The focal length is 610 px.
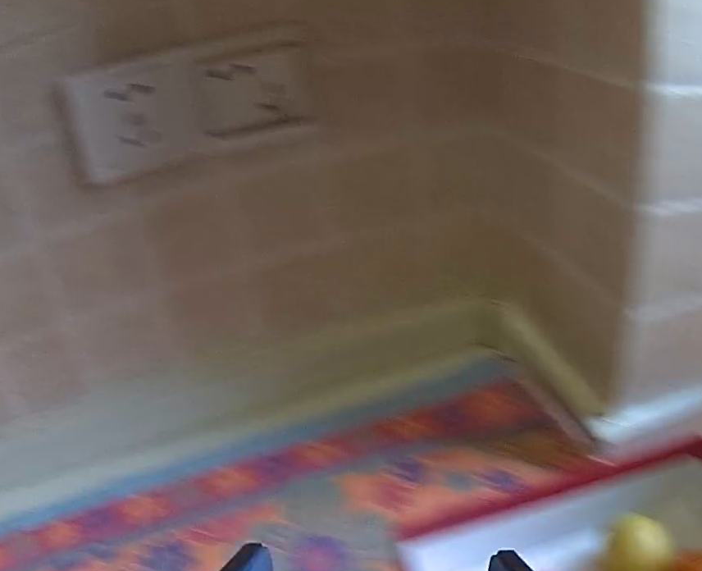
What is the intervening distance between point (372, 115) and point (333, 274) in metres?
0.139

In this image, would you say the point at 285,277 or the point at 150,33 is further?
the point at 285,277

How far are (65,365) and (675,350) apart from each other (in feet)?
1.590

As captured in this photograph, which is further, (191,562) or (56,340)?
(56,340)

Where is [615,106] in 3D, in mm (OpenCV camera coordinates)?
(155, -115, 336)

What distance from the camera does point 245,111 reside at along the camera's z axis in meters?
0.436

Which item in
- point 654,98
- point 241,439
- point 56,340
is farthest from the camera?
point 241,439

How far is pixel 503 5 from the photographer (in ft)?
1.402

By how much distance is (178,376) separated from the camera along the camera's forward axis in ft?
1.689

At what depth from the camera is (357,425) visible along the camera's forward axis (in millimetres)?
504

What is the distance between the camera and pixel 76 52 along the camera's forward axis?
1.250ft

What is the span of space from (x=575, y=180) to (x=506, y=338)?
0.626 feet

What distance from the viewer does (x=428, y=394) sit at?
20.09 inches

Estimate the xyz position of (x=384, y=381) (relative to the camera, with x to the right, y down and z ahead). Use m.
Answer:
(0.030, 0.088, 0.552)

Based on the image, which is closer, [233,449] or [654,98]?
[654,98]

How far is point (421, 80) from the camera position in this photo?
0.466 meters

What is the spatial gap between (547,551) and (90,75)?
17.87 inches

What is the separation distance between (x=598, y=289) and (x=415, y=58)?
222 millimetres

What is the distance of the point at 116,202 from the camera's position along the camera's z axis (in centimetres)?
43.8

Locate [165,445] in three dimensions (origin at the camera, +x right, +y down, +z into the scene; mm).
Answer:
(-167, 137, 513)

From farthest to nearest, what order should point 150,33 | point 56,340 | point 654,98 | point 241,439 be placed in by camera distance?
point 241,439 > point 56,340 > point 150,33 > point 654,98

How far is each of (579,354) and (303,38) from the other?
31.4cm

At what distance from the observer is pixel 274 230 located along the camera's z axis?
1.600 ft
